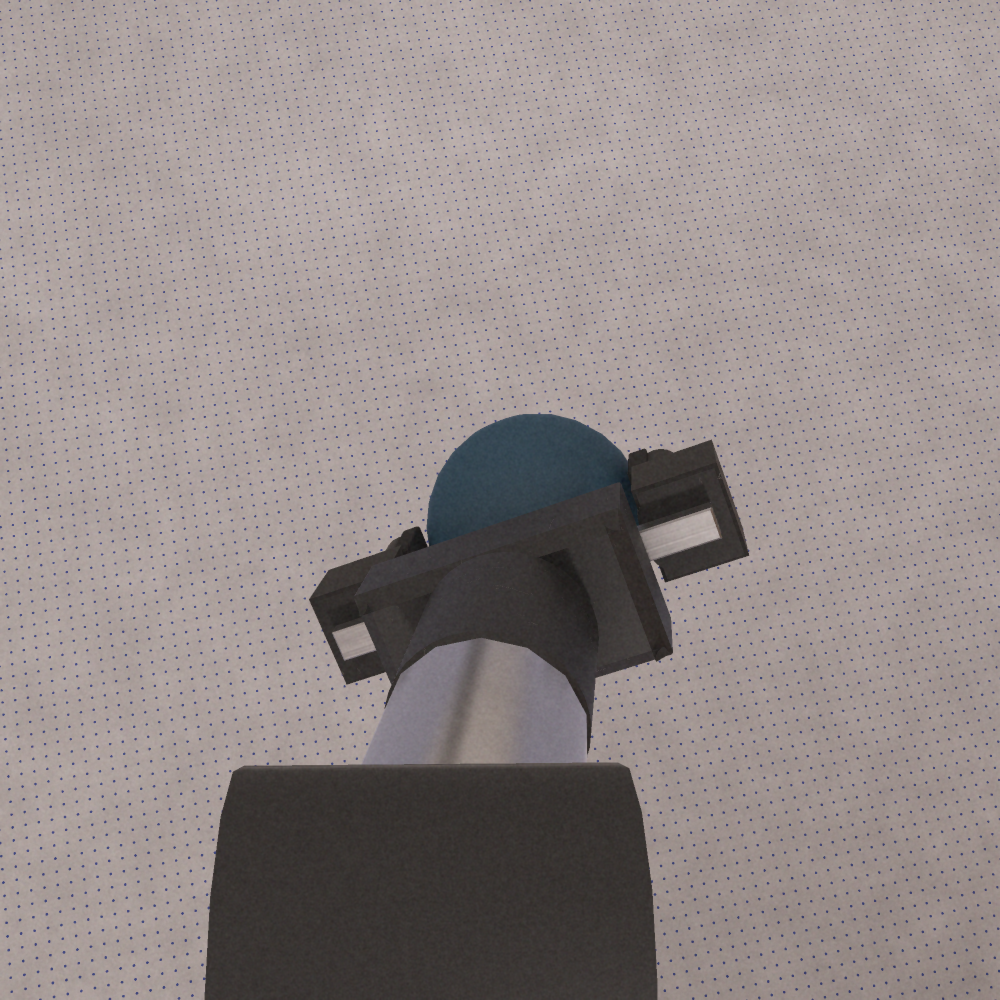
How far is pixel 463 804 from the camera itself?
18.7 cm

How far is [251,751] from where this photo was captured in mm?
1284

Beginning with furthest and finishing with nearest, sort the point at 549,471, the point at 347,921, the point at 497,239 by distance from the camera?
the point at 497,239
the point at 549,471
the point at 347,921

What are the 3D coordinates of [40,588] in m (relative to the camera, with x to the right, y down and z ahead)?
(-0.465, 0.089, 1.330)

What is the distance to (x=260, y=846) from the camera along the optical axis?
0.180 meters

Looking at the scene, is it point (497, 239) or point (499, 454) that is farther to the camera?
point (497, 239)

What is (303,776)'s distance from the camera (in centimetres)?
19.3

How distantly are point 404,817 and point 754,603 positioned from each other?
121.5 centimetres

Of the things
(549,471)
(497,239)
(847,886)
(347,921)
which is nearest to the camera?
(347,921)

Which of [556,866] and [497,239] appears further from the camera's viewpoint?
[497,239]

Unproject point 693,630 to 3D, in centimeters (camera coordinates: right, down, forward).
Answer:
(19.9, 13.4, 135.1)

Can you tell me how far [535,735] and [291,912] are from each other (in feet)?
0.218

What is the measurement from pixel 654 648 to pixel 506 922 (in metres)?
0.146

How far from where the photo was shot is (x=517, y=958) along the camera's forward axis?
17.3 cm

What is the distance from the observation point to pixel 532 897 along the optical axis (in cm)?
17.6

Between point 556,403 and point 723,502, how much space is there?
109.9 centimetres

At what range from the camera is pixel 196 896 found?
123.3 centimetres

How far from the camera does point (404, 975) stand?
172 millimetres

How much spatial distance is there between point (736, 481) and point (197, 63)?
0.807 metres

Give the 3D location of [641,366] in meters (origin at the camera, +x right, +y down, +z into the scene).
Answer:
(0.157, -0.148, 1.456)

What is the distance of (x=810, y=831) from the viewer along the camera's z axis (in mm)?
1285

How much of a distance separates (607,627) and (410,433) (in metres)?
1.110
